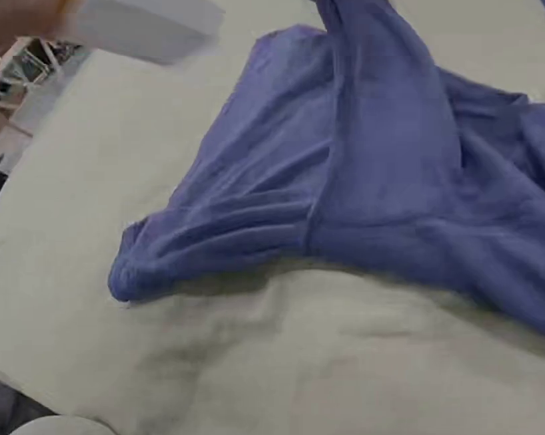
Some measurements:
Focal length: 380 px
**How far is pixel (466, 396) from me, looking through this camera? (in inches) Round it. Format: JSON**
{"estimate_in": 6}

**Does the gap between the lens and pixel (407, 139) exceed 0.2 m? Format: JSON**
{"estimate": true}

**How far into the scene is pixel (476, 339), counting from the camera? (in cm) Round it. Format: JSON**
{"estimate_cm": 16}

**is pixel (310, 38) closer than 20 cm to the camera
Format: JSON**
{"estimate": false}

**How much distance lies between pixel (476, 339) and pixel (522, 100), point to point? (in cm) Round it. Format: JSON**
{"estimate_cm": 16}

